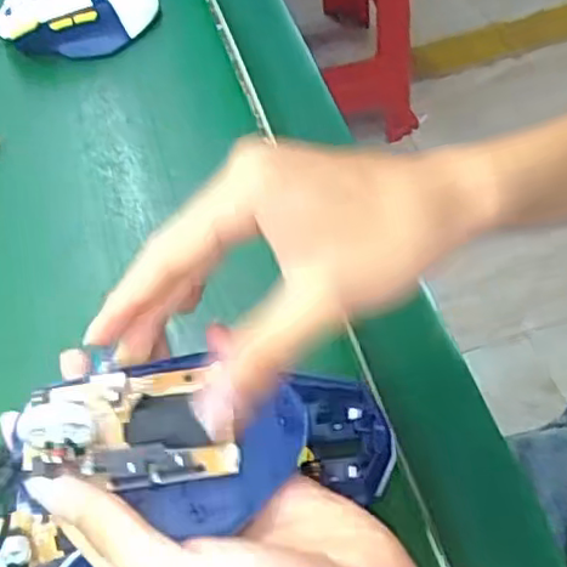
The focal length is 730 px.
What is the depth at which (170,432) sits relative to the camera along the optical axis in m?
0.284

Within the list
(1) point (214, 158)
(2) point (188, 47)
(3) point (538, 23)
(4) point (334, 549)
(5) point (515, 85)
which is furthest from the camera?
(3) point (538, 23)

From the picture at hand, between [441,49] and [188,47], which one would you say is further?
[441,49]

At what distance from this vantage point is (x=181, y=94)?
21.21 inches

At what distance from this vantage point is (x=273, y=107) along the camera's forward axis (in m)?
0.513

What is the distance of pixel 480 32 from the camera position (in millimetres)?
1539

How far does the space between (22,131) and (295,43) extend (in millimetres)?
204

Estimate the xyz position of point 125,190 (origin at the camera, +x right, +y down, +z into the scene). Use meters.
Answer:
(-0.104, -0.062, 0.479)

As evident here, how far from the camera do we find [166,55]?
55.4cm

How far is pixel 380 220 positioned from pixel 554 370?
104.9cm

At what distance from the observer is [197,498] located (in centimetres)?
27.9

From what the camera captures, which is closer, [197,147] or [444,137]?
[197,147]

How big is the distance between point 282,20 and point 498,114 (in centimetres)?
97.8

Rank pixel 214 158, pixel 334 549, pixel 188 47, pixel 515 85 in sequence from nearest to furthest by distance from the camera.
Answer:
pixel 334 549 < pixel 214 158 < pixel 188 47 < pixel 515 85

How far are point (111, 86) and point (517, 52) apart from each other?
1.270 m

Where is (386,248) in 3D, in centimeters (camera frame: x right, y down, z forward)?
(3.7, -1.3, 26.6)

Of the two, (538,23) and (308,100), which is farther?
(538,23)

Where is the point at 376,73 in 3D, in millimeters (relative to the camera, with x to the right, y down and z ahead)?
(180, -407, 1413)

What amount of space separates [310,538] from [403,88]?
1.255 meters

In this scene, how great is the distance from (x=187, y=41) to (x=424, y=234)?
36.2cm

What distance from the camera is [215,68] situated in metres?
0.560

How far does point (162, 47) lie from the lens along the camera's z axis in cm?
55.6

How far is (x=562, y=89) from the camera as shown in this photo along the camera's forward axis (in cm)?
142.0
